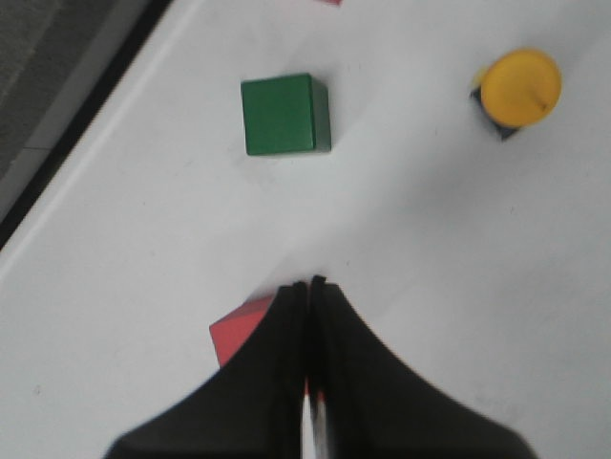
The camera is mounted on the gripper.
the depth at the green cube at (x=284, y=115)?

0.267m

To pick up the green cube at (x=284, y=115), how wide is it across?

0.055m

